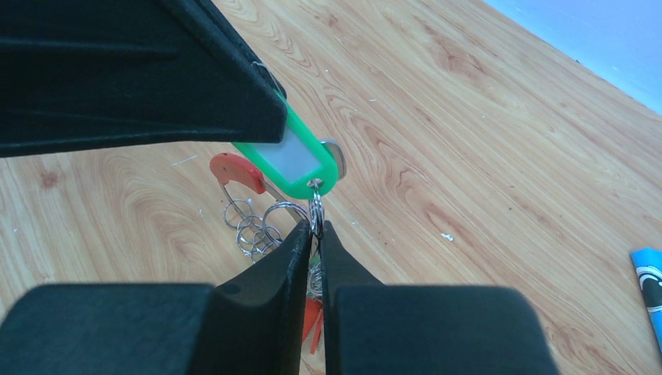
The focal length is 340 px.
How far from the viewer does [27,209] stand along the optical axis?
25.5 centimetres

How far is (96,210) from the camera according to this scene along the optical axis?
0.261m

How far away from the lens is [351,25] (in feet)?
1.419

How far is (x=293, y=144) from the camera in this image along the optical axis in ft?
0.356

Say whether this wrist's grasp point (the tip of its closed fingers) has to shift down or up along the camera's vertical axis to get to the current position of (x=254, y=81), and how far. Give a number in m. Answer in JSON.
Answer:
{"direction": "up", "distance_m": 0.047}

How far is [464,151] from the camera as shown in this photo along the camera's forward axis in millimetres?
340

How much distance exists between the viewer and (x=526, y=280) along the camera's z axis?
0.897ft

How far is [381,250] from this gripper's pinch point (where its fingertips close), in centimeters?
13.7

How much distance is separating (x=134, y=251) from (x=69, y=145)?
19.7 centimetres

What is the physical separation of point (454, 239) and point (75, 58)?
0.914 feet

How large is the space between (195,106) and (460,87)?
1.219 feet

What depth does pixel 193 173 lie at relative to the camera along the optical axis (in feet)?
0.949

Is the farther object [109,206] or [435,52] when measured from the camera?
[435,52]

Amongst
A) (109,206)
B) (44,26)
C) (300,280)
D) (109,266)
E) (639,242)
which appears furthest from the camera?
(639,242)

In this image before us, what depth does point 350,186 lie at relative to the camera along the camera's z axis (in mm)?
302

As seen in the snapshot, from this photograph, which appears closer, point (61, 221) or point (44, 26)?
point (44, 26)

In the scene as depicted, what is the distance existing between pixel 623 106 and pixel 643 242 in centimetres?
19.7

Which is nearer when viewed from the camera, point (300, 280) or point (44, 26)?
point (44, 26)

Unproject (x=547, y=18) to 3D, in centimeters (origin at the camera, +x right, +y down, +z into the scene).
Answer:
(31.4, -23.9, 47.6)

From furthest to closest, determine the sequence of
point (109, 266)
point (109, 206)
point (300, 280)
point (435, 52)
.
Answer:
point (435, 52)
point (109, 206)
point (109, 266)
point (300, 280)

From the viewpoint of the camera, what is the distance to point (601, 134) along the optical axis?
0.378 meters

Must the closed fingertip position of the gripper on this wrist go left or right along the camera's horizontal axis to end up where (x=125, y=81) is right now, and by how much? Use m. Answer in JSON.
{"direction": "left", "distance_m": 0.043}

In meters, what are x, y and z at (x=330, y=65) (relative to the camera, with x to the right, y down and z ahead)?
(0.003, -0.138, 0.386)

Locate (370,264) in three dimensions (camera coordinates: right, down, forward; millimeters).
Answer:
(34, 62, 265)

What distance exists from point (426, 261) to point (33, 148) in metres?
0.255

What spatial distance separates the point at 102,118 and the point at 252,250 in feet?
0.619

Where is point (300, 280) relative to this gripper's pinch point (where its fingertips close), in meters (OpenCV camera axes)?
(-0.003, 0.011, -0.040)
